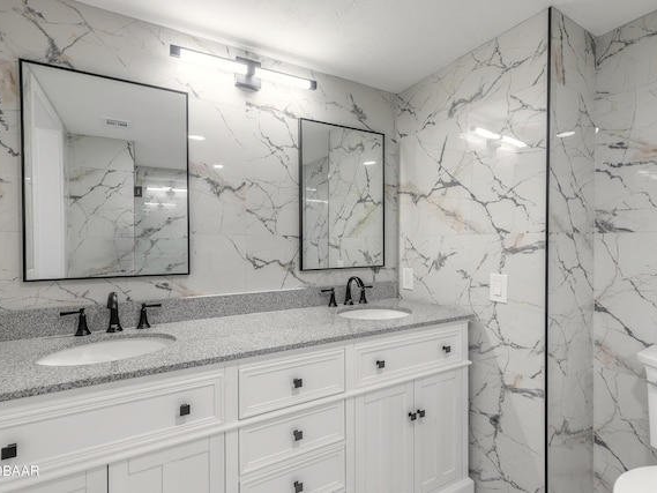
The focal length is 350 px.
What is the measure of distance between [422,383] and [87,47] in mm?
2179

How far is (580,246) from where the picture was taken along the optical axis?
5.85ft

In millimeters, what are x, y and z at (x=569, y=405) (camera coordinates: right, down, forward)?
(1174, 777, 1736)

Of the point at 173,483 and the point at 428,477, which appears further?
the point at 428,477

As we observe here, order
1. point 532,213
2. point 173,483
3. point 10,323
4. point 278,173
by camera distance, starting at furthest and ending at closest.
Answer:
point 278,173
point 532,213
point 10,323
point 173,483

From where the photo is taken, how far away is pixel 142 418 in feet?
3.51

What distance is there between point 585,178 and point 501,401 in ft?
3.97

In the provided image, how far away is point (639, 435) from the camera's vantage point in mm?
1708

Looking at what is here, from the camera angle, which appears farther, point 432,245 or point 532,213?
point 432,245

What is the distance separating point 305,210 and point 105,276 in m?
1.06

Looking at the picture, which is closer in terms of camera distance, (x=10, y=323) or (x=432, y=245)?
(x=10, y=323)

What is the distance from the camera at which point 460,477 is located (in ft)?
6.04

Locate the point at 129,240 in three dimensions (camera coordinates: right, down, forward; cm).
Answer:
(-92, -3, 158)

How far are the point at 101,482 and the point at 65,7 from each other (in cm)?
185

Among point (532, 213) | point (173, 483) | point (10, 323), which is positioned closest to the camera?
point (173, 483)

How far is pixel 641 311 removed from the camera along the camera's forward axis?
1704 millimetres

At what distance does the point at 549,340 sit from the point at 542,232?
496mm

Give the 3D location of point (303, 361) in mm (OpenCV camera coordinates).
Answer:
(-102, 457, 1369)

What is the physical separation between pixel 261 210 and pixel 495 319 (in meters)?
1.37

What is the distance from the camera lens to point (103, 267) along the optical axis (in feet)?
5.00

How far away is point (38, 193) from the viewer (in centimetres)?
140

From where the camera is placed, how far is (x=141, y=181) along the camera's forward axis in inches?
63.1

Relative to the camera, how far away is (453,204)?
204cm
